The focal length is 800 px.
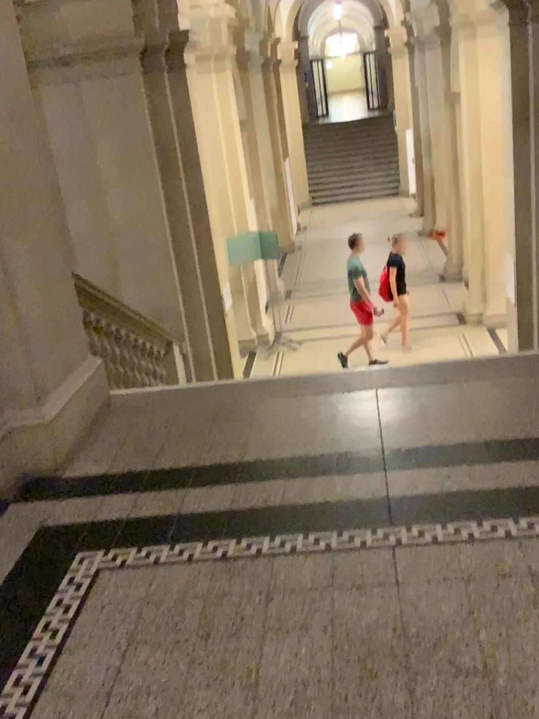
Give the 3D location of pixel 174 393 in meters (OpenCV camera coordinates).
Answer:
(-0.51, 0.18, 4.31)

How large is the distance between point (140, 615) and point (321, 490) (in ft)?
3.04

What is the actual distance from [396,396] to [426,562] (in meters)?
1.41

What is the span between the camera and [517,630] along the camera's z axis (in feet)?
7.17

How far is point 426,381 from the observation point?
3.98m

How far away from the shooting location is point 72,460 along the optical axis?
3680mm

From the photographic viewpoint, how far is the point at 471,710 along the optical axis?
1.94m

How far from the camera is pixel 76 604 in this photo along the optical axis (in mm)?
2604

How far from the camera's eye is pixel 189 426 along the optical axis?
3868 millimetres

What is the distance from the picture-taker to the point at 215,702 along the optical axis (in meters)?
2.08

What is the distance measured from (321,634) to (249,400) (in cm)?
188

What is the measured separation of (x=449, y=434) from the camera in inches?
135

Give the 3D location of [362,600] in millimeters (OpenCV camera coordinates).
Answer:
(281, 725, 2409)

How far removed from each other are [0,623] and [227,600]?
2.37 ft

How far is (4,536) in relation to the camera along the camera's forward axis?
10.1 ft

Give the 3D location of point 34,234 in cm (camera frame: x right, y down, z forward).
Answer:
(-102, -54, 354)
